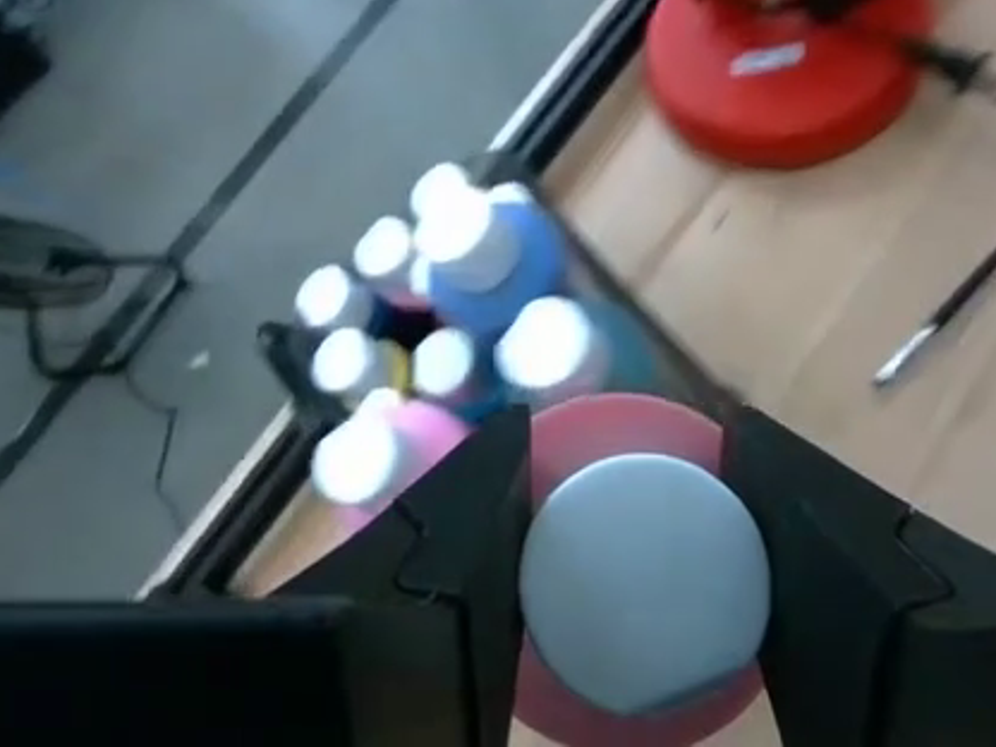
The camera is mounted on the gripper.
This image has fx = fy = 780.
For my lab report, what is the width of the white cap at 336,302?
Approx. 34 millimetres
